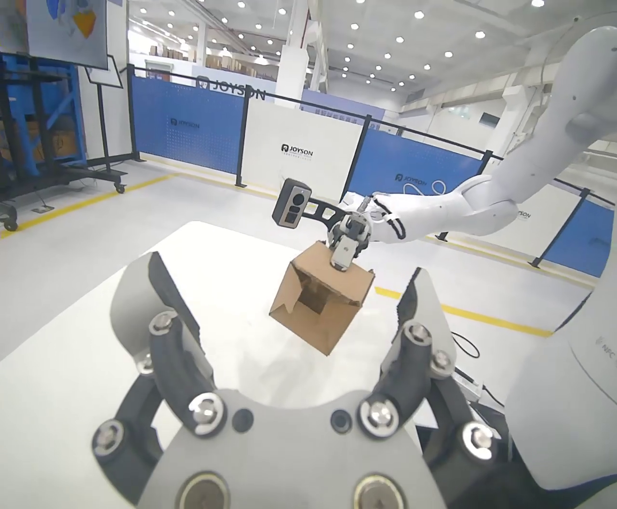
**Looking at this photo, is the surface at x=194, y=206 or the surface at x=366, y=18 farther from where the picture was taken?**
the surface at x=366, y=18

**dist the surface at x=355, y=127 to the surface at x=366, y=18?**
10.3 ft

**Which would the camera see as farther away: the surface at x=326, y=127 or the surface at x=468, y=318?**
the surface at x=326, y=127

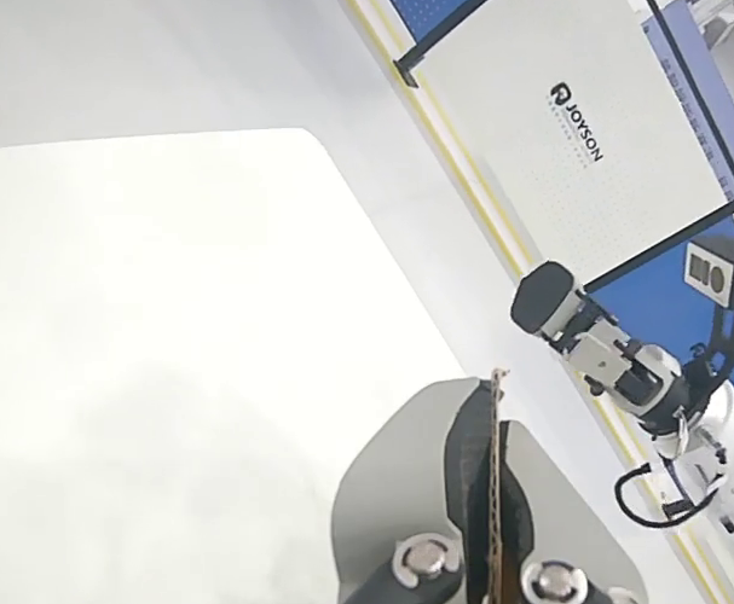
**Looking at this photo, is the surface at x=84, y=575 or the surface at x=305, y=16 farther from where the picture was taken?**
the surface at x=305, y=16

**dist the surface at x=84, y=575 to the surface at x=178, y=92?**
5.2 ft

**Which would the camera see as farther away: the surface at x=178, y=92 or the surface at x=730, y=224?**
the surface at x=730, y=224

